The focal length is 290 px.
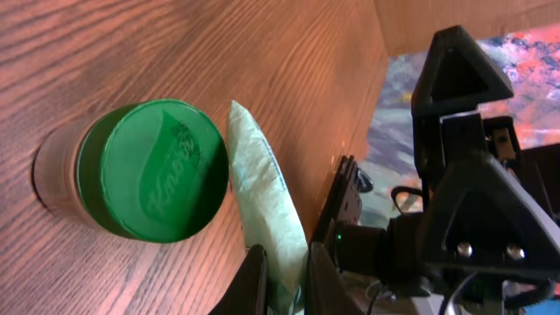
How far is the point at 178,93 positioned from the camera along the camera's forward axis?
0.23 meters

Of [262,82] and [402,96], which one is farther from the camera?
[402,96]

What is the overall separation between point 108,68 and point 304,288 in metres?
0.19

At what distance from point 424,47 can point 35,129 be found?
0.77m

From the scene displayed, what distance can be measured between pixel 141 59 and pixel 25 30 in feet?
0.21

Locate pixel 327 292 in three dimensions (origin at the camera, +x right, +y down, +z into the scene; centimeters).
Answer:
(1.0, 2.9, 6.2)

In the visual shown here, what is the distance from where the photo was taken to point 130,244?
0.19m

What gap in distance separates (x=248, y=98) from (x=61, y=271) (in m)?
0.21

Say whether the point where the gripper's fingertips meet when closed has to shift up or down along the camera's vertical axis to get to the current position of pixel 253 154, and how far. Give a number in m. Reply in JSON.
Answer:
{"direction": "up", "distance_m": 0.035}

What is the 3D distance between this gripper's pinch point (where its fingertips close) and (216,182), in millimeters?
63

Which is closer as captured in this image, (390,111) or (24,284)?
(24,284)

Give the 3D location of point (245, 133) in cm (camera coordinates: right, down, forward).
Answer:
(-1.4, -1.0, 11.0)

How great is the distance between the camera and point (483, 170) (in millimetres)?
118

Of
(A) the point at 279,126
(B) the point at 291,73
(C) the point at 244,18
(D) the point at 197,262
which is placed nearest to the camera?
(D) the point at 197,262

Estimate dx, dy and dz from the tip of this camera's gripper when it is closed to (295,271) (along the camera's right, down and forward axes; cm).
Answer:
(0.5, -0.4, -2.0)

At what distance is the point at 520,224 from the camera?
12.8cm

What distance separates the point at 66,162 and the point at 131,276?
0.350 ft

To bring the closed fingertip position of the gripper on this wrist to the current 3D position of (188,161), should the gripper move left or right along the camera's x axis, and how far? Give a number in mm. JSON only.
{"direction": "left", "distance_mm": 42}

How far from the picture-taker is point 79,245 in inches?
6.67

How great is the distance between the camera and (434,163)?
20.4 cm

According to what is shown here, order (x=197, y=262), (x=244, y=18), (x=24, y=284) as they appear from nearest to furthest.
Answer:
(x=24, y=284) → (x=197, y=262) → (x=244, y=18)

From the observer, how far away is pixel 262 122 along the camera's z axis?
1.030 ft

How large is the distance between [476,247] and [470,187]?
43 millimetres

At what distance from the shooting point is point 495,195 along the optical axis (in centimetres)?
12.4

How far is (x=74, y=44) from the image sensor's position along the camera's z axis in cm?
17.0

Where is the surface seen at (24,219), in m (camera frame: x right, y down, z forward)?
(-0.136, 0.032, 0.150)
